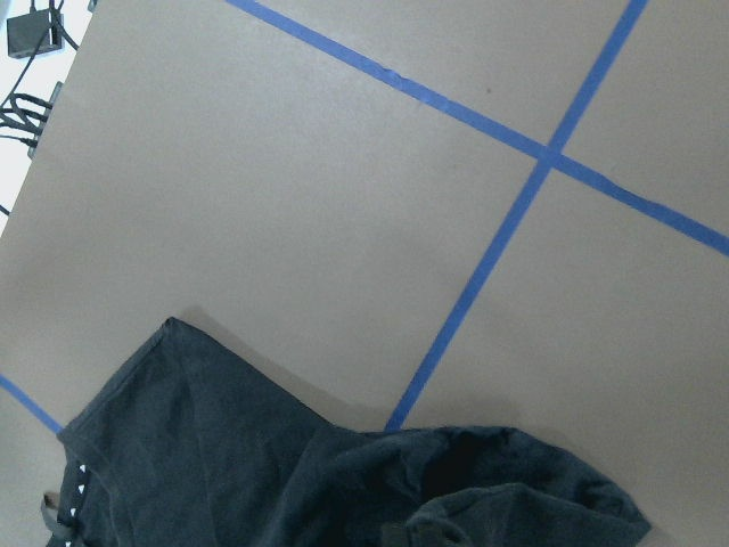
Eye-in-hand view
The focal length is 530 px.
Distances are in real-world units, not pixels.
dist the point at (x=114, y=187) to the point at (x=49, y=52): 0.277 meters.
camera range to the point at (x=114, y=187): 0.456 meters.
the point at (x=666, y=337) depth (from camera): 0.327 meters.
